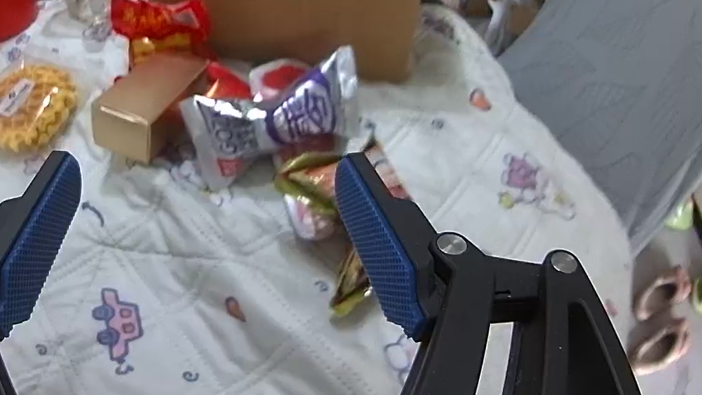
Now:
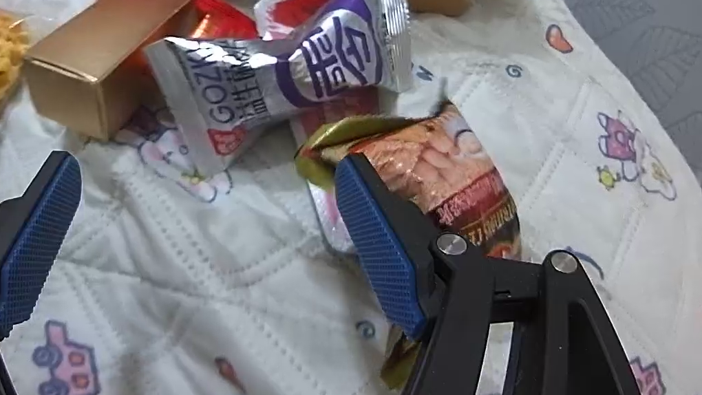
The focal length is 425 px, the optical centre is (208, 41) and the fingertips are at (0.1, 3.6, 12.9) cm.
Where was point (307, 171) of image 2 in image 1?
[282, 186]
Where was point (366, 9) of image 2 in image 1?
[326, 81]
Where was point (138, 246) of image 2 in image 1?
[171, 232]
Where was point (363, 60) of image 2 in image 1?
[322, 115]
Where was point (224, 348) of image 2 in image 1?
[232, 290]
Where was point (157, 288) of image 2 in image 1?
[185, 259]
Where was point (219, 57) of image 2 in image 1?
[228, 111]
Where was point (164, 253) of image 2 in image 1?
[191, 233]
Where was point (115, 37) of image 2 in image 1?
[156, 94]
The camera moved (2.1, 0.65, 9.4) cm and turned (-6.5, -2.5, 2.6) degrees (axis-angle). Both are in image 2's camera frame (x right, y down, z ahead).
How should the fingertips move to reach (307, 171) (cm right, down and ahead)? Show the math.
In image 1: (282, 186)
Lens distortion: too large to triangulate
Estimated depth ≈ 13.4 cm
Right of the camera ≈ 3.3 cm
Down from the camera ≈ 4.3 cm
From the fingertips = (right, down, depth) - fingertips = (3.3, 4.3, 13.4) - (0.1, 3.6, 12.9) = (3.2, 0.7, 0.5) cm
Is that point where the fingertips would close? maybe
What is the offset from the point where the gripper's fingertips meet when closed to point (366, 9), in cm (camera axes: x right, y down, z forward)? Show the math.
In image 1: (326, 81)
Lens distortion: too large to triangulate
Estimated depth ≈ 17.8 cm
Right of the camera ≈ 7.0 cm
Down from the camera ≈ -1.4 cm
From the fingertips = (right, down, depth) - fingertips = (7.0, -1.4, 17.8) - (0.1, 3.6, 12.9) = (6.9, -5.0, 4.9) cm
Is that point where the fingertips would close? no
